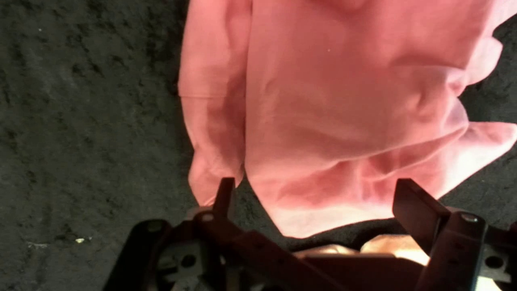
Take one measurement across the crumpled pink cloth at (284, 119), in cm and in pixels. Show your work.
Real size ≈ 15.4 cm
Edge pixels: (183, 119), (468, 119)
Size in the image = 468 − 183 = 285 px
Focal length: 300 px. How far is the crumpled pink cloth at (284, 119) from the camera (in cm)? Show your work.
Distance = focal length × real size / size in the image = 300 × 15.4 / 285 = 16.2 cm
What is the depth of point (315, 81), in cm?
15.7
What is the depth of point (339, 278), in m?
0.09
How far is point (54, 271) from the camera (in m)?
0.24
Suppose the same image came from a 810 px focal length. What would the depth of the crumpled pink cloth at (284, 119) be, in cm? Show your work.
Distance = focal length × real size / size in the image = 810 × 15.4 / 285 = 43.8 cm
